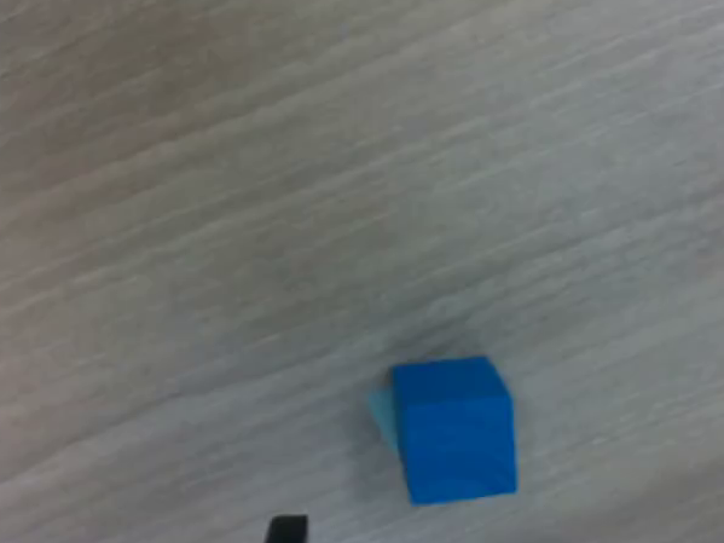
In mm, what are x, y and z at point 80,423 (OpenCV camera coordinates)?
(-71, 39, 189)

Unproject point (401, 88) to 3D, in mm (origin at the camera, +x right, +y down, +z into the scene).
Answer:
(9, -42, 171)

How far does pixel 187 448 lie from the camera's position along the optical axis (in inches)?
7.57

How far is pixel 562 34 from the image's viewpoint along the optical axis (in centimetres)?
17.0

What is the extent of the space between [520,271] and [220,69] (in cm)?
8.6

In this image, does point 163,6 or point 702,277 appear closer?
point 163,6

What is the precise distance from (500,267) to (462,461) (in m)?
0.048

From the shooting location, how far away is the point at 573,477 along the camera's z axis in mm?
202

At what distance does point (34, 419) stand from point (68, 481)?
1.9 cm

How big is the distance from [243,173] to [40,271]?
5.4 cm

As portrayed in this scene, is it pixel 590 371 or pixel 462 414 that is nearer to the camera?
pixel 462 414

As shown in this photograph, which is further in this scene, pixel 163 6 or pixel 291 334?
pixel 291 334

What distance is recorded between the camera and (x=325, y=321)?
185 millimetres

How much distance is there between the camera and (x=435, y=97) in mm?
172

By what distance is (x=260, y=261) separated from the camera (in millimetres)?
180

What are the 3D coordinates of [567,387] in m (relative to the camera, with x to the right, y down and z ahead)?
(0.054, 0.031, 0.194)

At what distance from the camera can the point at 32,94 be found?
166 millimetres

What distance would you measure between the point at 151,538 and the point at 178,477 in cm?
2.0

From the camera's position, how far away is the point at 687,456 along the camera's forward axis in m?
0.202

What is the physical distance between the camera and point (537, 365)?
0.192 m
